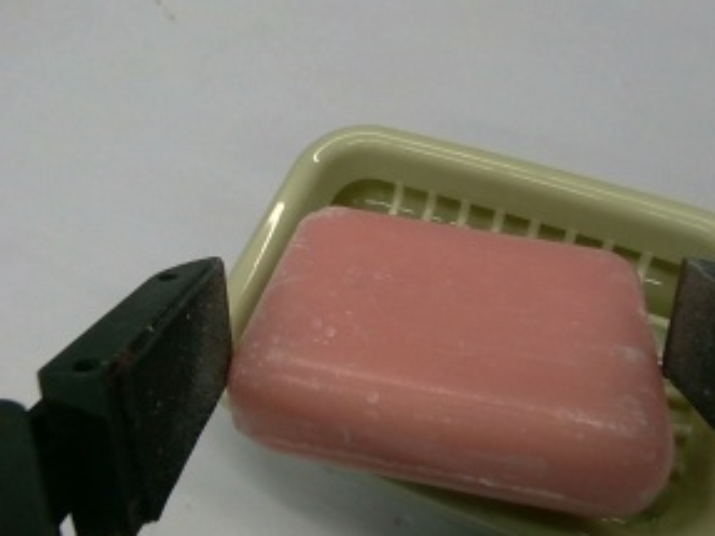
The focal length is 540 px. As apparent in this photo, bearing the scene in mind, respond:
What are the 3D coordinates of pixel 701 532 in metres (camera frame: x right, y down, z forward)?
(0.065, 0.050, 0.096)

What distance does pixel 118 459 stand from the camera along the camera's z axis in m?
0.066

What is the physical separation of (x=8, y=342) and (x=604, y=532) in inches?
6.84

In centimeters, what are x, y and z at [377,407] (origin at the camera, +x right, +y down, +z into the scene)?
(0.3, 2.1, 8.3)

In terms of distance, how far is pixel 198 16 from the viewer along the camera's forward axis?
0.234 meters

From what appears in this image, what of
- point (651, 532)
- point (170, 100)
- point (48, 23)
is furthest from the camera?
point (48, 23)

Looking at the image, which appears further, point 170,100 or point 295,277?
point 170,100

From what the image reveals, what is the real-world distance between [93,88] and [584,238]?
0.195 metres

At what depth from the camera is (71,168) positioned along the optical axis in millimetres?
205

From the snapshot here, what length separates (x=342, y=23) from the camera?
21.9cm

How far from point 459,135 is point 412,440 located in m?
0.128

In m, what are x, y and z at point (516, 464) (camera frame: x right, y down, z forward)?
(0.027, 0.033, 0.089)

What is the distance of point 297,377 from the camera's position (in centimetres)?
8.3

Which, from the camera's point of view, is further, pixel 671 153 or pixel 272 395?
pixel 671 153

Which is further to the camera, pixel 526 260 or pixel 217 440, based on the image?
pixel 217 440

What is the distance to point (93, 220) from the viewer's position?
192mm

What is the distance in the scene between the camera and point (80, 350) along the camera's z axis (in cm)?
6.9

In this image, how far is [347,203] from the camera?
15.9 centimetres

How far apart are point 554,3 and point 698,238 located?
5.07 inches

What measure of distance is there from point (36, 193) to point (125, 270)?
0.053 m

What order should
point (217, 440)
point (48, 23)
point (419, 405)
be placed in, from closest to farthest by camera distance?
point (419, 405), point (217, 440), point (48, 23)

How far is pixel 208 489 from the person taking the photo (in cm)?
14.5
